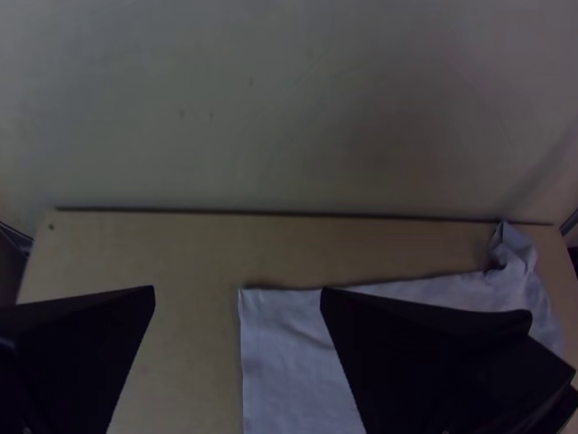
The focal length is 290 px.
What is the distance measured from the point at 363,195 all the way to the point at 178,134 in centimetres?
25.2

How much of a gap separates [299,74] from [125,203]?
0.277 m

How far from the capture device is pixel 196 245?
0.325 m

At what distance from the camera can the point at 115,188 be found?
0.315m

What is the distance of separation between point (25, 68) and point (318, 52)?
11.36 inches

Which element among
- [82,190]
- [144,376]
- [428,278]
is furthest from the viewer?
[428,278]

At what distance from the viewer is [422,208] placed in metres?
0.426

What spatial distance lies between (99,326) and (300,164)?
0.297 meters

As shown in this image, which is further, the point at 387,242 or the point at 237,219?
the point at 387,242

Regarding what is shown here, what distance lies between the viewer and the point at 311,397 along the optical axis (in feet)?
0.824

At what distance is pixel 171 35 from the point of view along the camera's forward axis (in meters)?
0.189

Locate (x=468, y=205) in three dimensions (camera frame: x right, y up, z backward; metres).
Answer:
(0.324, 0.022, -0.435)

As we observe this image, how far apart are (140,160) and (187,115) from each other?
0.084m

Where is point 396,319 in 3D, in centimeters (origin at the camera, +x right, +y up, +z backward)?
(2.8, -2.5, -6.6)

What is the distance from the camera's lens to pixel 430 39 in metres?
0.216

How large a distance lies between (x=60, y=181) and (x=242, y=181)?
0.811 feet

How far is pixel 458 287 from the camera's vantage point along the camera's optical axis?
0.382m

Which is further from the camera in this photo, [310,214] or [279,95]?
[310,214]

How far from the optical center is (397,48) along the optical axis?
0.225 metres

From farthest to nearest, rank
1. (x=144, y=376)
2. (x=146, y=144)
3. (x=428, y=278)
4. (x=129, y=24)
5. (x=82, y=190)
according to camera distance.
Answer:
(x=428, y=278), (x=82, y=190), (x=146, y=144), (x=144, y=376), (x=129, y=24)

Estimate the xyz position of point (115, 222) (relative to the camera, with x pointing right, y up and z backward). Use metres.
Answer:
(-0.219, -0.006, -0.315)

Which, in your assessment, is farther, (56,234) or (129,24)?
(56,234)

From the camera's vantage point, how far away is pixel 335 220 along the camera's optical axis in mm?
396
